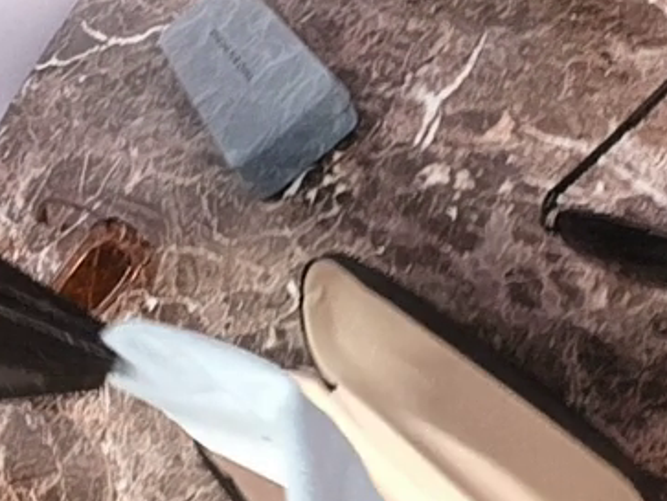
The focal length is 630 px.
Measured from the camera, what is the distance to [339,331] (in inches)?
9.54

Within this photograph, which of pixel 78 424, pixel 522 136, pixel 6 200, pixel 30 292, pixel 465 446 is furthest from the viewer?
pixel 6 200

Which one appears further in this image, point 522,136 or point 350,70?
point 350,70

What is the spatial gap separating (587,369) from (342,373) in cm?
9.3

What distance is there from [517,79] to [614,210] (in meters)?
0.083

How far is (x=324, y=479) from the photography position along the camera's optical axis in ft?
0.384

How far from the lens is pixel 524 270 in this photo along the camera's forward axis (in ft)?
0.779

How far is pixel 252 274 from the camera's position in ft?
1.008

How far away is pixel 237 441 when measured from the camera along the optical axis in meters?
0.132

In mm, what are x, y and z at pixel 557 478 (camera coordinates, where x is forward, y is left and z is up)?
(165, -64, -65)

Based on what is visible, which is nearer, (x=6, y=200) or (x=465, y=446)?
(x=465, y=446)

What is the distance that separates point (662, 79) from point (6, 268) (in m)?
0.252

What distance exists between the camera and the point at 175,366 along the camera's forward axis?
13.6 cm

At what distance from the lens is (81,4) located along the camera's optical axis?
58.5cm

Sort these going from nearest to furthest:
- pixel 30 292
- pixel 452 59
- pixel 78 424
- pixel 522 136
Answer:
1. pixel 30 292
2. pixel 522 136
3. pixel 452 59
4. pixel 78 424

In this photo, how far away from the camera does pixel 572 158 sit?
246 millimetres

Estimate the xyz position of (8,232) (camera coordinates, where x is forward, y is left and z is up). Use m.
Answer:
(0.466, 0.263, 0.020)

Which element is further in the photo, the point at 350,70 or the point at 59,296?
the point at 350,70

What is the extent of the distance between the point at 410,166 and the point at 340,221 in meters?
0.041

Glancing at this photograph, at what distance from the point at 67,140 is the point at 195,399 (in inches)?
15.81

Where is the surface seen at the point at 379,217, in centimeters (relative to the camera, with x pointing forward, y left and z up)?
(28.2, -2.1, 1.5)

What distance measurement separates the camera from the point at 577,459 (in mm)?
155

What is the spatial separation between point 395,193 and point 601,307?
10.8cm
